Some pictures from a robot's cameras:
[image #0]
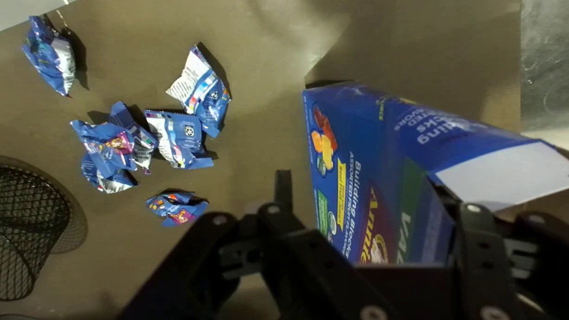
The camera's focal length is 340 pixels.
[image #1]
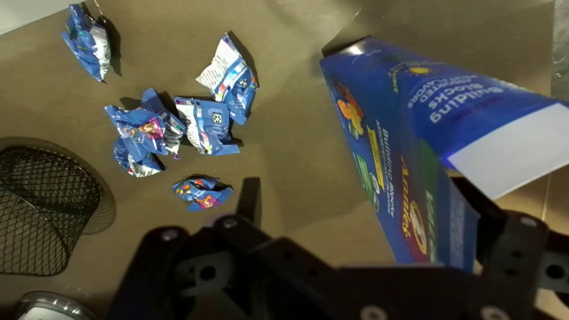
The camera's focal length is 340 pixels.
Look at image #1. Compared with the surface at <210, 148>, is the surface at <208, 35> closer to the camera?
Yes
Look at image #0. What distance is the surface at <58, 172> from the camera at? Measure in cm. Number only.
46.0
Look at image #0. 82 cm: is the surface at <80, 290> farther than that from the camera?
No
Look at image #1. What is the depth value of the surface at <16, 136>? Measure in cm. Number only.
48.0
